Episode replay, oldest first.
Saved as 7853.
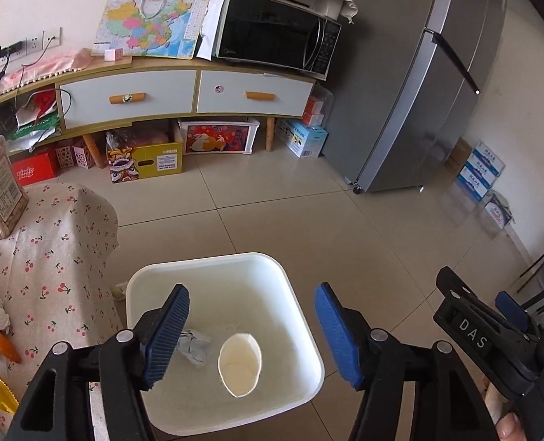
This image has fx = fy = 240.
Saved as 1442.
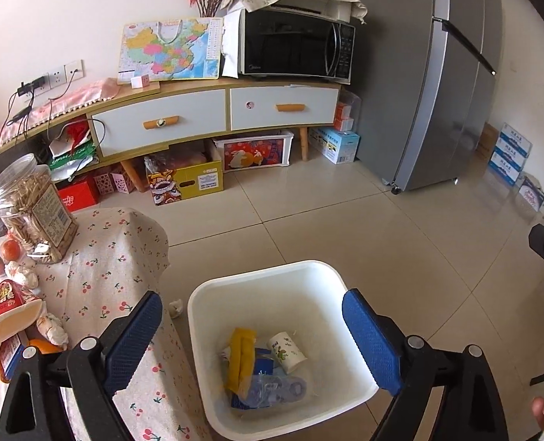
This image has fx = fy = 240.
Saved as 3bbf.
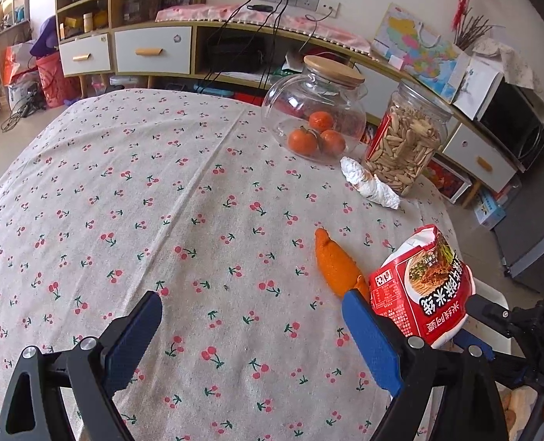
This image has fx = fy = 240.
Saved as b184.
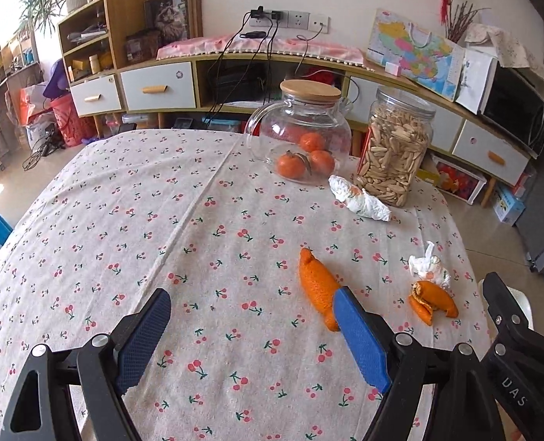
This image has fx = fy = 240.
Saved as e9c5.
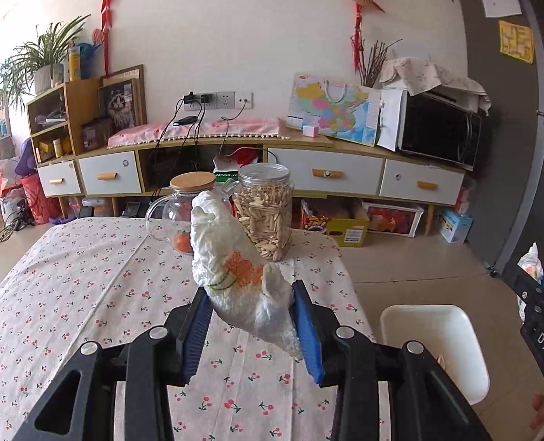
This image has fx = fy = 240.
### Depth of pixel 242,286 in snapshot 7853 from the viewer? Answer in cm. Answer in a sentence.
The depth of pixel 242,286 in snapshot 7853 is 38.3 cm.

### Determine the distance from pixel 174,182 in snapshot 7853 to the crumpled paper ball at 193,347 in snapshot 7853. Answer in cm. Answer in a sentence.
The crumpled paper ball at 193,347 in snapshot 7853 lies at a distance from pixel 174,182 in snapshot 7853 of about 58.7 cm.

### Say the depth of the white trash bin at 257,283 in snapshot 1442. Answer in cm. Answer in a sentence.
The image puts the white trash bin at 257,283 in snapshot 1442 at a depth of 34.3 cm.

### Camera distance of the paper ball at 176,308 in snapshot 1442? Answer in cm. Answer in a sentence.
Measured from the camera, the paper ball at 176,308 in snapshot 1442 is 52.2 cm away.

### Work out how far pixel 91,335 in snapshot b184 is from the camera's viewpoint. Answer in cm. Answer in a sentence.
Pixel 91,335 in snapshot b184 appears at a camera distance of 16.4 cm.

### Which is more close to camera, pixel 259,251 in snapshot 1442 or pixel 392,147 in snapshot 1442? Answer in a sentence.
For pixel 259,251 in snapshot 1442 versus pixel 392,147 in snapshot 1442, closer to the camera is pixel 259,251 in snapshot 1442.

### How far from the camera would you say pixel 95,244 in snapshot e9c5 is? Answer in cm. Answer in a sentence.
From where the picture was taken, pixel 95,244 in snapshot e9c5 is about 41.5 cm away.

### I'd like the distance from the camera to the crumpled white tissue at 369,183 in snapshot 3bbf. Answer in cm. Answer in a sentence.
The estimated depth of the crumpled white tissue at 369,183 in snapshot 3bbf from the camera is 28.1 cm.

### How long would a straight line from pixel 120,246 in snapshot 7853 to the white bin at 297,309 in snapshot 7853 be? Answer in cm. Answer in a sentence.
From pixel 120,246 in snapshot 7853 to the white bin at 297,309 in snapshot 7853 it is 53.0 cm.

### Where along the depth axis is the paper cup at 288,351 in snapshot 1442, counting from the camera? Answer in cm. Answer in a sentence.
The camera's distance to the paper cup at 288,351 in snapshot 1442 comes out to 42.7 cm.

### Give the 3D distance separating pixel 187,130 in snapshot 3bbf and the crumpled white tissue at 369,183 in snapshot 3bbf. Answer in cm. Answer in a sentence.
The straight-line distance between pixel 187,130 in snapshot 3bbf and the crumpled white tissue at 369,183 in snapshot 3bbf is 25.3 cm.

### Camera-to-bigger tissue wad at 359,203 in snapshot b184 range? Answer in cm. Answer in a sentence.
The z-distance from the camera to the bigger tissue wad at 359,203 in snapshot b184 is 28.4 cm.

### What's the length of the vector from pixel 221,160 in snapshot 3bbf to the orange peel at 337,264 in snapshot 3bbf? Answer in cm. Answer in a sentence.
As the crow flies, pixel 221,160 in snapshot 3bbf to the orange peel at 337,264 in snapshot 3bbf is 17.9 cm.

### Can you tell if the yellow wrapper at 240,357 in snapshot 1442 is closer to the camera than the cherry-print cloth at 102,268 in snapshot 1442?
no

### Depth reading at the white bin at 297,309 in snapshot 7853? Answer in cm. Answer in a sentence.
The white bin at 297,309 in snapshot 7853 lies at roughly 30.6 cm from the camera.

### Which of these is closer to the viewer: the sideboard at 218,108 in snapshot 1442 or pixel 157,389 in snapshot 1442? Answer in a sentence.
Between pixel 157,389 in snapshot 1442 and the sideboard at 218,108 in snapshot 1442, the nearer to the camera turns out to be pixel 157,389 in snapshot 1442.

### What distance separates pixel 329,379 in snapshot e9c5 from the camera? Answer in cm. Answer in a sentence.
The depth of pixel 329,379 in snapshot e9c5 is 6.1 cm.

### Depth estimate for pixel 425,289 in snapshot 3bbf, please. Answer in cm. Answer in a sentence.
Pixel 425,289 in snapshot 3bbf sits 16.2 cm from the camera.

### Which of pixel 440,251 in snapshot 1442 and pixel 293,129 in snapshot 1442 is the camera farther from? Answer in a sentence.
Of pixel 440,251 in snapshot 1442 and pixel 293,129 in snapshot 1442, the more remote from the camera is pixel 293,129 in snapshot 1442.

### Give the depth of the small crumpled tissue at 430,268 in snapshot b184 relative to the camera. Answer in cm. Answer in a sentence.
From the lens, the small crumpled tissue at 430,268 in snapshot b184 is about 21.7 cm away.

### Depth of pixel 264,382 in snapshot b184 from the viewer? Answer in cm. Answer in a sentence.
Pixel 264,382 in snapshot b184 lies at roughly 16.4 cm from the camera.

